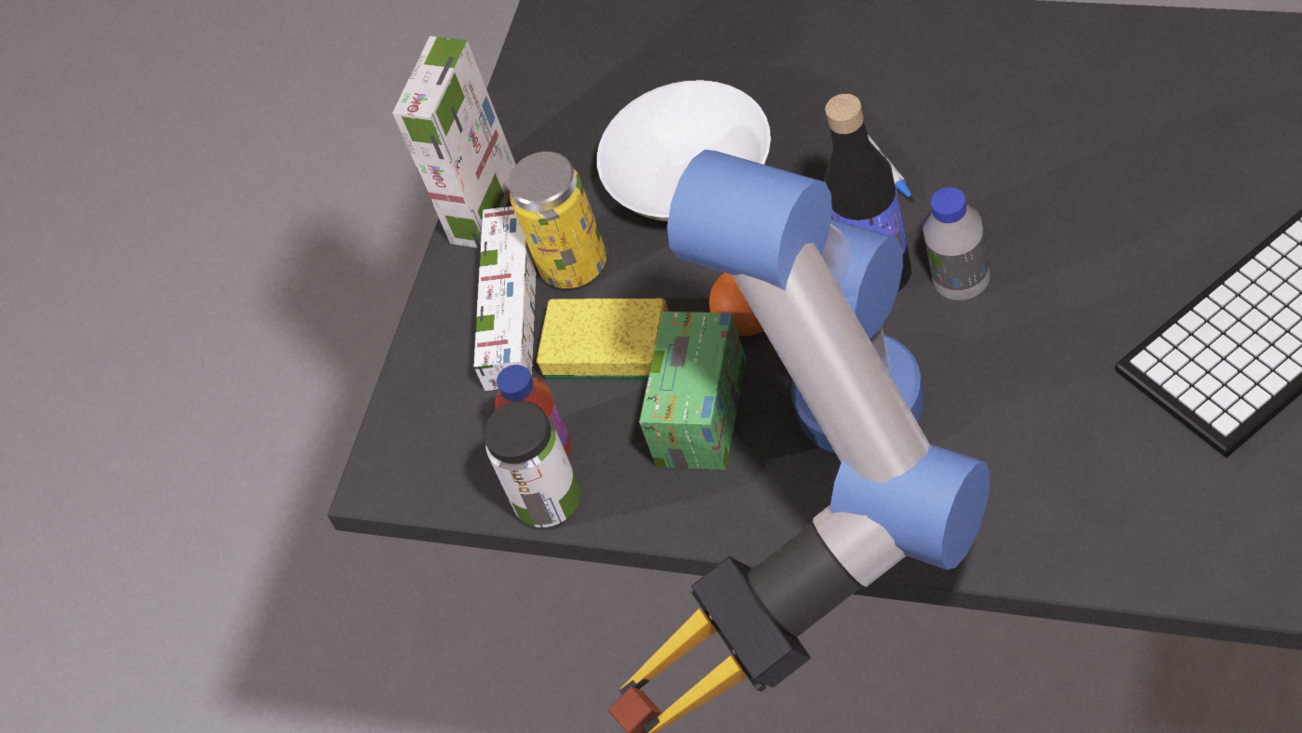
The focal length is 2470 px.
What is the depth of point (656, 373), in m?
2.155
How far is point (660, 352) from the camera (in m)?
2.167
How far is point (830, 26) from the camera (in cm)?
244.8
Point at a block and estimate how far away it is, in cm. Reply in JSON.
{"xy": [633, 711], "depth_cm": 193.1}
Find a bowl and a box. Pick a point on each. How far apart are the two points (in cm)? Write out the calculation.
Bowl: at (674, 137), depth ≈ 239.4 cm
Box: at (455, 138), depth ≈ 227.2 cm
Difference in the image plane ≈ 20.4 cm
Depth difference = 239.4 − 227.2 = 12.2 cm
Total distance = √(difference in the image plane² + depth difference²) = √(20.4² + 12.2²) = 23.8 cm
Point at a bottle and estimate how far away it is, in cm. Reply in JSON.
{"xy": [862, 178], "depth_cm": 212.0}
